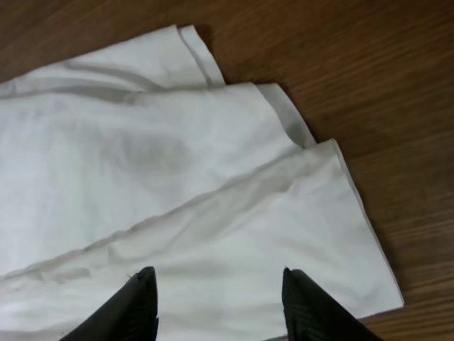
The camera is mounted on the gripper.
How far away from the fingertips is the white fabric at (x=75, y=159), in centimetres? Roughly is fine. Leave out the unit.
20
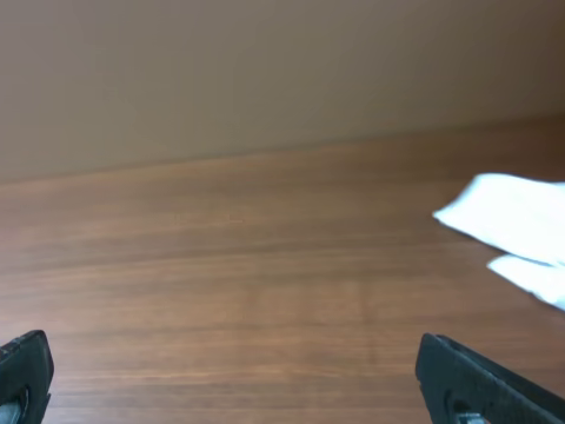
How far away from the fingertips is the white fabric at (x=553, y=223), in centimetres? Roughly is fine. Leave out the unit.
42
